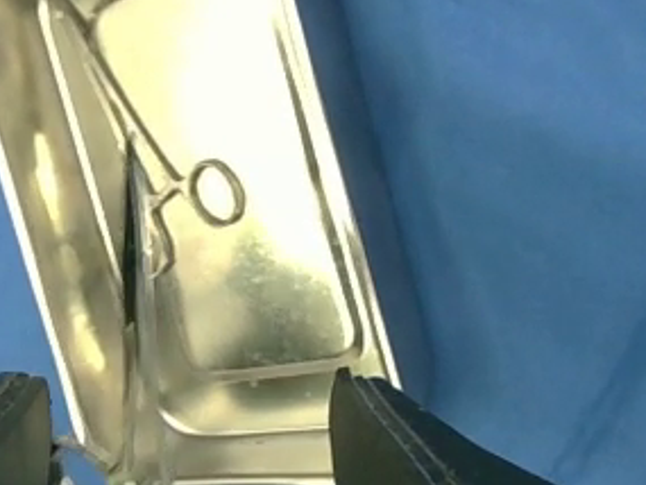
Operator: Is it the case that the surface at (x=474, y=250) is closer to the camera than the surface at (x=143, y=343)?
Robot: yes
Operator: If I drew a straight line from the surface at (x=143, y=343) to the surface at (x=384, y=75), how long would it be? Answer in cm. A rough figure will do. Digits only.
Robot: 15
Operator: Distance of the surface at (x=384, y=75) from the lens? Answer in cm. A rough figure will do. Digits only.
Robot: 32
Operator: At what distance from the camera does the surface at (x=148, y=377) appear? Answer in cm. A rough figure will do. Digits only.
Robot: 40
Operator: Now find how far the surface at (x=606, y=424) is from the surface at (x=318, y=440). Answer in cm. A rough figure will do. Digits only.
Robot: 11
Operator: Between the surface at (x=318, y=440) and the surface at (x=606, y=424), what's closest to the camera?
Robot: surface at (x=606, y=424)
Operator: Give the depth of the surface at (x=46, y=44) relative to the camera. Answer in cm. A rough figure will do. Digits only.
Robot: 39
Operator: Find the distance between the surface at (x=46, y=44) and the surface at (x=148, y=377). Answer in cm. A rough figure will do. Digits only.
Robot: 16
